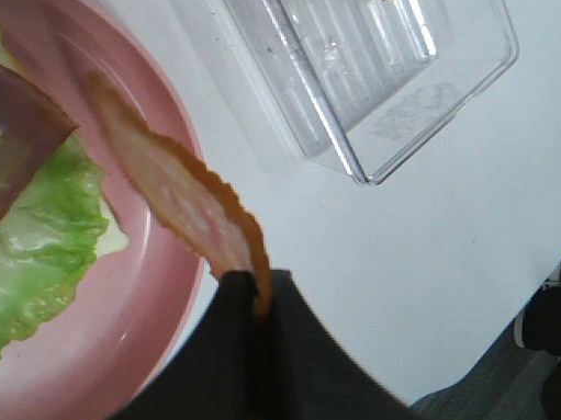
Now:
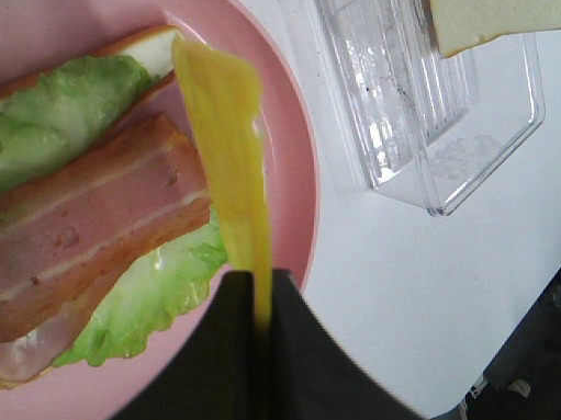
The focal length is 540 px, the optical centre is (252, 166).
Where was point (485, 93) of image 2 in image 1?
[455, 32]
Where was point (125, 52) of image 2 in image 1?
out of view
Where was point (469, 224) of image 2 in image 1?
[453, 182]
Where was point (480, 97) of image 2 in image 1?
[450, 36]
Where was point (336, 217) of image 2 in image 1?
[265, 194]
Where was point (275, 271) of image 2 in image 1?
on the gripper
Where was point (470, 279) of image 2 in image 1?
[462, 243]
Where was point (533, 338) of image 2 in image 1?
out of view
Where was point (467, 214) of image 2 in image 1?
[449, 172]
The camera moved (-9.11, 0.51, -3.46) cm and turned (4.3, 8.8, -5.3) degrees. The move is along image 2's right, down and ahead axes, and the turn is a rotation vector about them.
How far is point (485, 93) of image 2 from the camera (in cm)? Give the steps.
Same point in image 1: (455, 32)
Lens distortion: small
Corrected for the turn = (455, 32) rotated by (-4.3, -8.8, 5.3) degrees = (372, 94)
Disparity in x = 372 - 485 = -113 px
Pixels from centre = 372 - 252 = 120 px
Depth = (focal length · move right - pixels from centre · move ahead) / disparity = (540 · (-9.11) - 120 · (-3.46)) / (-113) = (-4919.4 - (-415.2)) / (-113) = -4504.2 / (-113) = 39.9 cm
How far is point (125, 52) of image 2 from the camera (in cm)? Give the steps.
Same point in image 1: out of view, so can't triangulate
Estimated depth ≈ 20.7 cm
